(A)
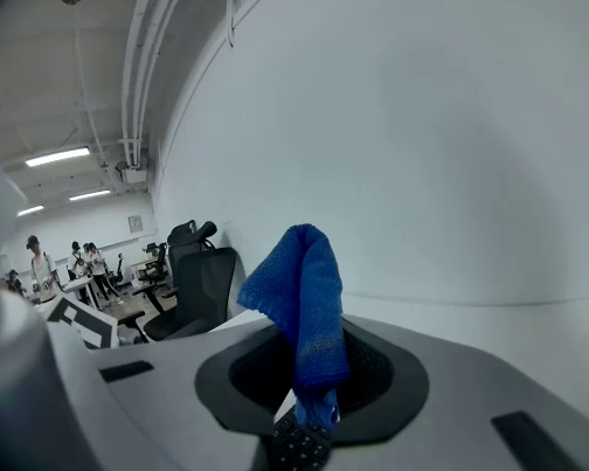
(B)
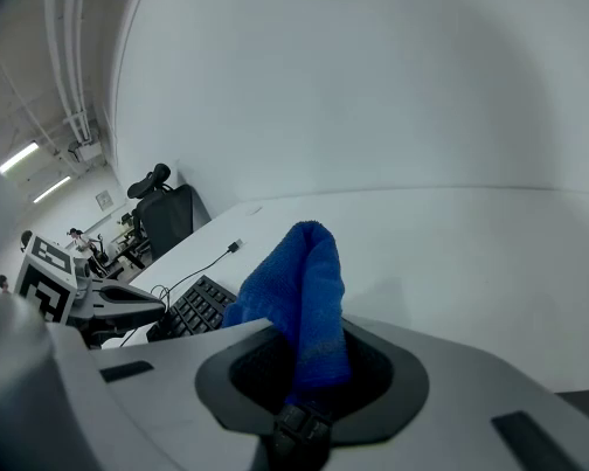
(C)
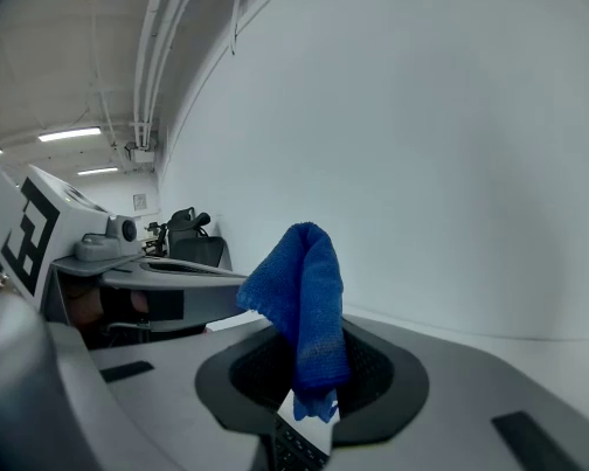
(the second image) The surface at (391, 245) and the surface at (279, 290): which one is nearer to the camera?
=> The surface at (279, 290)
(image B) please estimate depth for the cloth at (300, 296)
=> 0.097 metres
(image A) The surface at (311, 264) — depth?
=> 0.104 metres
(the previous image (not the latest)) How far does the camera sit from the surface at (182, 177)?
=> 0.935 metres
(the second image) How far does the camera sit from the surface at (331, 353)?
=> 0.070 metres
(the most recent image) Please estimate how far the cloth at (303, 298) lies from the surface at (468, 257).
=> 0.370 metres
